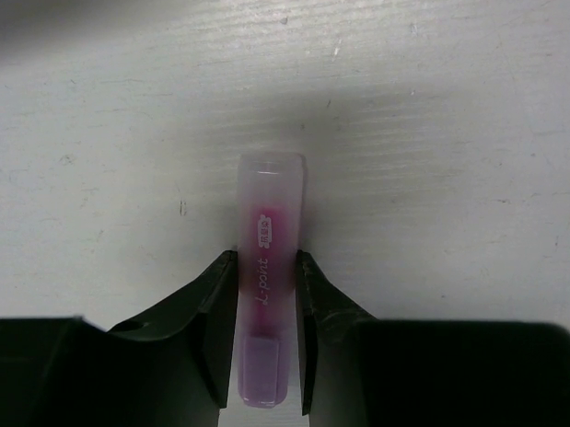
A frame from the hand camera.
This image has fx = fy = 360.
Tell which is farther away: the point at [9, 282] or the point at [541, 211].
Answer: The point at [9, 282].
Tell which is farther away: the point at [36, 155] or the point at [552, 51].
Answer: The point at [36, 155].
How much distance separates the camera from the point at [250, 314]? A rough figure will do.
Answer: Approximately 15cm.
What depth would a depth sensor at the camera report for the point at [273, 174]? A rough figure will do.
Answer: Its depth is about 13cm.
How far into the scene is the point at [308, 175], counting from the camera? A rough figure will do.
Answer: It's roughly 14cm from the lens.
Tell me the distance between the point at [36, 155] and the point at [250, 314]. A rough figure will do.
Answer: Somewhere around 11cm.
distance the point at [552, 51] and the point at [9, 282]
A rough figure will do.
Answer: approx 24cm
